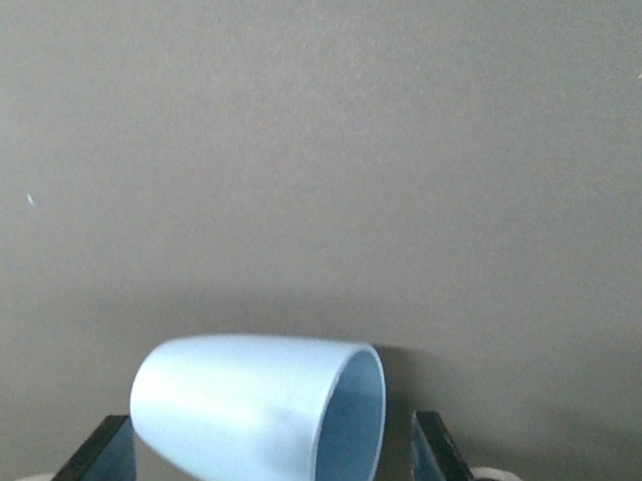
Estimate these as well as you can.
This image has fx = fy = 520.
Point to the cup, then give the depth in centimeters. (258, 431), 19.8 cm
